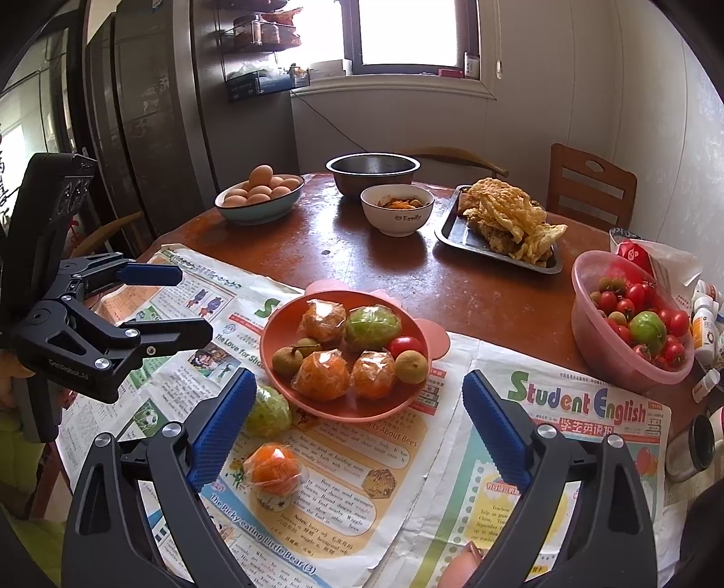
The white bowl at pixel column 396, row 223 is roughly 9.9 cm across.
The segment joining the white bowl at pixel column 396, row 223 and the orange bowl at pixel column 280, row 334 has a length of 22.8 cm.
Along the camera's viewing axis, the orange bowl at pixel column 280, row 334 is 26.2 cm out.
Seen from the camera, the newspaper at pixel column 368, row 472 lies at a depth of 17.7 cm.
